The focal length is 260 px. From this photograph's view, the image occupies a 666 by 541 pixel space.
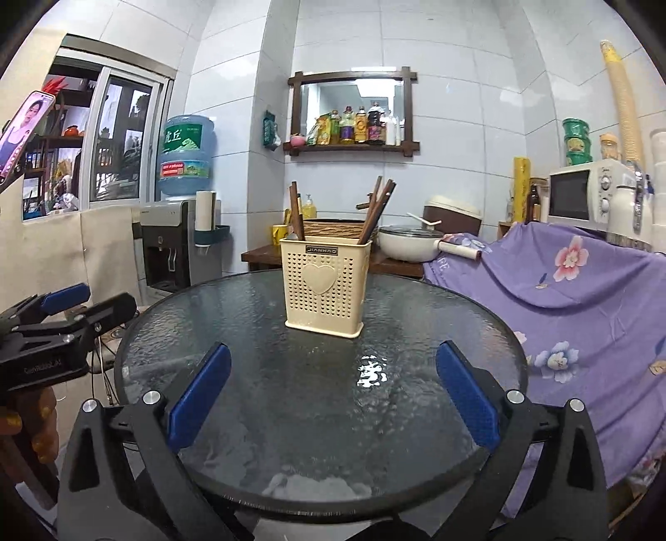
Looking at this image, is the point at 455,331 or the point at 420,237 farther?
the point at 420,237

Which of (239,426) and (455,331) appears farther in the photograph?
(455,331)

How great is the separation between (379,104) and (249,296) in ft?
4.25

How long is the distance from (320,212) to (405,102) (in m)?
0.82

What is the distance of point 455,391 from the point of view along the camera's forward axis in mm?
91

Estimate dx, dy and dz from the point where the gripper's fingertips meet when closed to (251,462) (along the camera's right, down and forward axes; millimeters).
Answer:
(-73, 137, 43)

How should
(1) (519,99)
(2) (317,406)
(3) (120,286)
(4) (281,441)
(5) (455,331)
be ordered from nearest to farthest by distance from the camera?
(4) (281,441) < (2) (317,406) < (5) (455,331) < (3) (120,286) < (1) (519,99)

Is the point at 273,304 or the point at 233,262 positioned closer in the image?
the point at 273,304

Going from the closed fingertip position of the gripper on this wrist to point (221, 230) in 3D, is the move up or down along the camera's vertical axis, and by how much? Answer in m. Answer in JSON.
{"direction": "up", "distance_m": 0.206}

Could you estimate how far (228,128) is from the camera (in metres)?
1.06

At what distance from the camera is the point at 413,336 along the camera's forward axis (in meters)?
0.42

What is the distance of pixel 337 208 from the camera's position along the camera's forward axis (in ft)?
4.70

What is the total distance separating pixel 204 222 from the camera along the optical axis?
3.149ft

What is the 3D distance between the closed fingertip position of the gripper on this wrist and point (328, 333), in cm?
30.2

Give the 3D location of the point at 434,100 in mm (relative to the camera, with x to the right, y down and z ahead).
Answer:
(587, -964, 1155)

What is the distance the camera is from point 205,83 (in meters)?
1.03

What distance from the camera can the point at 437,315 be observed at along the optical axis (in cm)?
50.9

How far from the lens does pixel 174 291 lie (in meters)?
1.00

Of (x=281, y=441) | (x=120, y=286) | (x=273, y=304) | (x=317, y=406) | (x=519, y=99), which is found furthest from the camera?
(x=519, y=99)

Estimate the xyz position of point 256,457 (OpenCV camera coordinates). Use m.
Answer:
(-0.069, 0.172, 0.179)

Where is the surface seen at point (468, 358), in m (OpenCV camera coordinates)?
(0.214, 0.141, 0.346)

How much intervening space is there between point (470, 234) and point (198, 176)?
1260mm

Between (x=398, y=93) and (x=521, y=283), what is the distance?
3.972 ft

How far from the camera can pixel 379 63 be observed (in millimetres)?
1164

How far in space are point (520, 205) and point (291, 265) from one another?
1224 mm

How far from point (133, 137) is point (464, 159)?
1.78 metres

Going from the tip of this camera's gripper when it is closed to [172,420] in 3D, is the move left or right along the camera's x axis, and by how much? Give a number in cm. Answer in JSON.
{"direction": "left", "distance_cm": 5.2}
